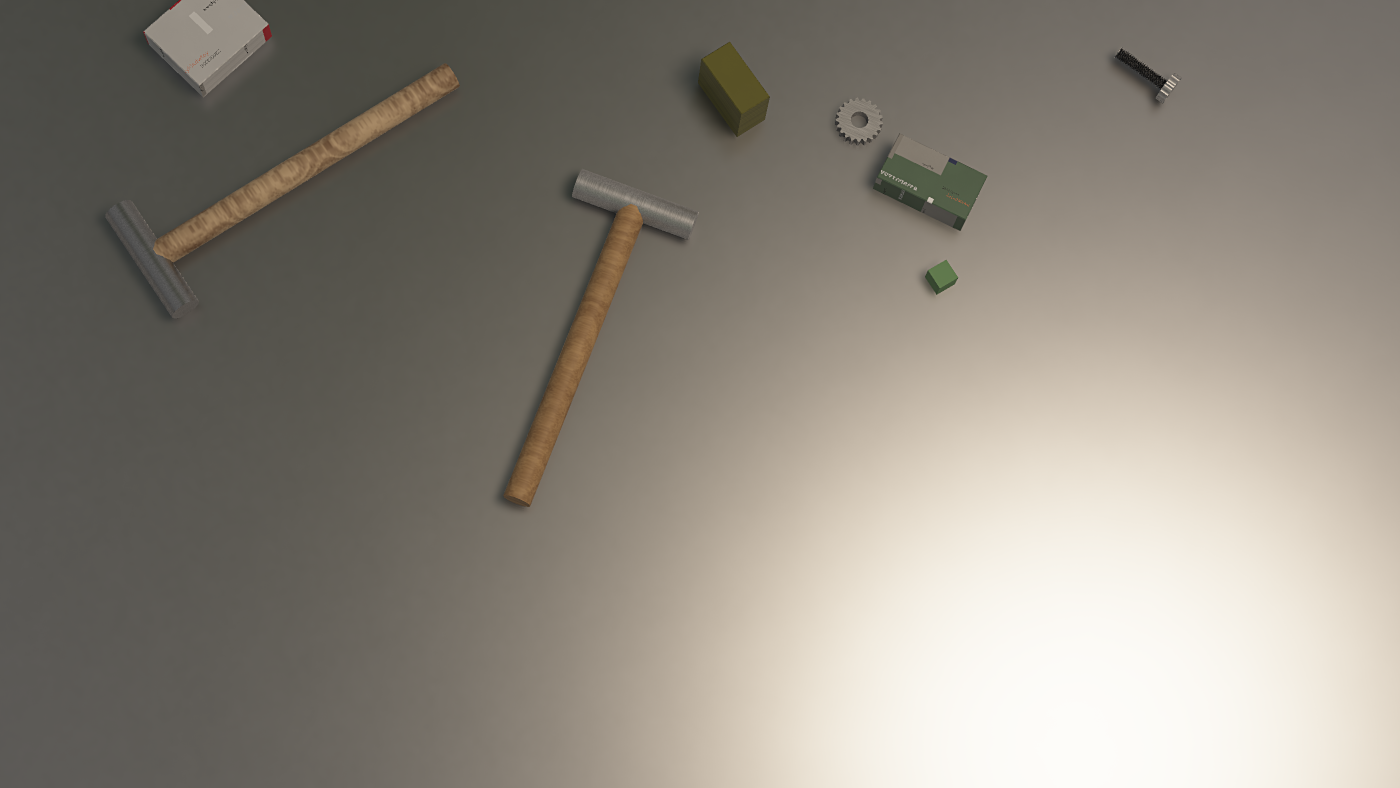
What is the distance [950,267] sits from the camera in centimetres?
219.5

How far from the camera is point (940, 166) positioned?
220.6cm

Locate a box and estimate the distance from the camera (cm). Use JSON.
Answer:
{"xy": [207, 39], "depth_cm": 220.2}

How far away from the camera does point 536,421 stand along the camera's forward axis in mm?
2136

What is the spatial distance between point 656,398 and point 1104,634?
43.7 cm

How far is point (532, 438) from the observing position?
2130 mm

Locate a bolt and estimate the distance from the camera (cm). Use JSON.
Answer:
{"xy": [1150, 75], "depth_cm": 225.5}

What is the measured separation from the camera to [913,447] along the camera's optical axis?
2.17 meters

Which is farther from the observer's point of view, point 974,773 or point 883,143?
point 883,143

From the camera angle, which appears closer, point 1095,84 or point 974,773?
point 974,773

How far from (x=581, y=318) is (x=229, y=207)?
1.057 feet

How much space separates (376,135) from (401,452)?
0.29 m

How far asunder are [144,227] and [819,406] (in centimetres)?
60.8

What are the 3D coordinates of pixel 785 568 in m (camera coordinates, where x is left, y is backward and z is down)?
(-0.074, -2.137, 0.150)

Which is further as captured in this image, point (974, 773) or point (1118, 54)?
point (1118, 54)

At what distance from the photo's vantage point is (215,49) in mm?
2200

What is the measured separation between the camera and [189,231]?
7.083 ft

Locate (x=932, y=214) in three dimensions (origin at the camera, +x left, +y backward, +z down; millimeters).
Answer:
(-208, -2219, -160)

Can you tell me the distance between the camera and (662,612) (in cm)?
212.1
